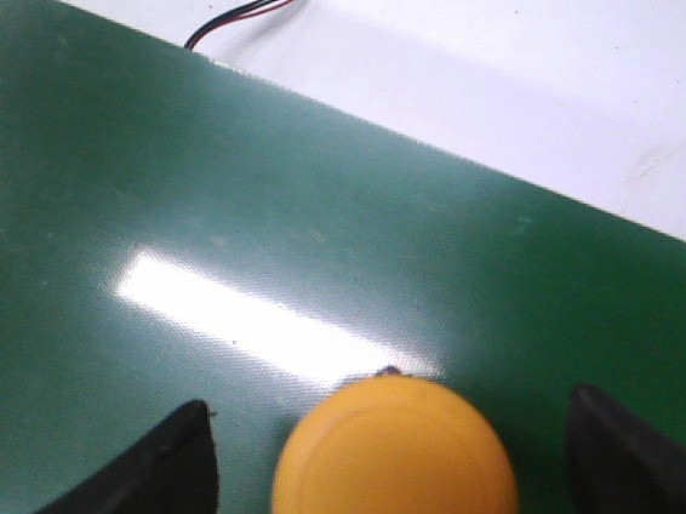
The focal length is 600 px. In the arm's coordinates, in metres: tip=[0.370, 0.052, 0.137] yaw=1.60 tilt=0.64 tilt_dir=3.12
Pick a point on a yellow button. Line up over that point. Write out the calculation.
Yellow button: pixel (396, 487)
Spot straight below the gripper: (399, 440)
Gap right in the picture ≈ 0.000 m
Gap up in the picture ≈ -0.009 m
Picture right, in the arm's axes = (cos(yaw), sin(yaw)) = (cos(1.60), sin(1.60)) = (-0.029, 1.000)
Picture up, in the arm's axes = (-sin(yaw), cos(yaw)) = (-1.000, -0.029)
Move = gap right × picture right + gap up × picture up = 0.000 × (-0.029, 1.000) + (-0.009) × (-1.000, -0.029) = (0.009, 0.000) m
Goal = tip + move = (0.370, 0.052) + (0.009, 0.000) = (0.379, 0.052) m
Distance to move = √(0.009² + 0.000²) = 0.009 m
Lined up to begin with (within 0.02 m)? 0.009 < 0.02, so yes
